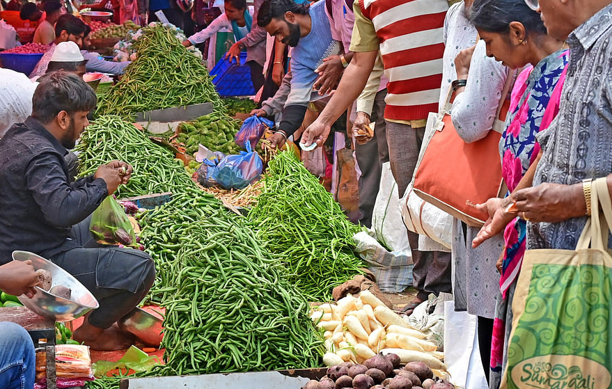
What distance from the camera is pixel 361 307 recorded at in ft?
15.2

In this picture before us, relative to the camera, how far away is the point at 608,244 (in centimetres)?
220

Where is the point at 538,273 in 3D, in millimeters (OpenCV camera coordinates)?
(638, 216, 2204)

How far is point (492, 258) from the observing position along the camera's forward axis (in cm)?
320

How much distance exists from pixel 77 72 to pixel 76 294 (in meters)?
6.16

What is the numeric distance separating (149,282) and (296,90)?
3.15 meters

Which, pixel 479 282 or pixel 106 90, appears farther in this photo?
pixel 106 90

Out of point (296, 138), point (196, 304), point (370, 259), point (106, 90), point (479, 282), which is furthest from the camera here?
point (106, 90)

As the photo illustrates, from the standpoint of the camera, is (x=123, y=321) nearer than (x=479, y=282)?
No

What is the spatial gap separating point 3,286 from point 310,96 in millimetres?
4411

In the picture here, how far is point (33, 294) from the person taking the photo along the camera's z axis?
9.64 feet

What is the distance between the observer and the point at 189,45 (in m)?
9.96

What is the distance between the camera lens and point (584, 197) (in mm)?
2184

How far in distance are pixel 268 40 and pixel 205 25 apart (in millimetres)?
6158

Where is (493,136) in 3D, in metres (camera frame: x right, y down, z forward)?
(0.73, -0.23, 3.09)

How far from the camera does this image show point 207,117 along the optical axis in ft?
27.7

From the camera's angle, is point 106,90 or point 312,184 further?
point 106,90

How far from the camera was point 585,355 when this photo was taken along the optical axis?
211cm

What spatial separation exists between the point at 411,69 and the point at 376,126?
0.86 m

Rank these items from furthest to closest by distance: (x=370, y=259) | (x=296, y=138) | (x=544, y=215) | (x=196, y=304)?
(x=296, y=138)
(x=370, y=259)
(x=196, y=304)
(x=544, y=215)

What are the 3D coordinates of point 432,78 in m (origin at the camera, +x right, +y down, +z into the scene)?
(0.73, -0.67, 4.58)

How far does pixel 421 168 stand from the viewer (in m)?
3.31

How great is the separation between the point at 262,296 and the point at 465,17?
1.61m
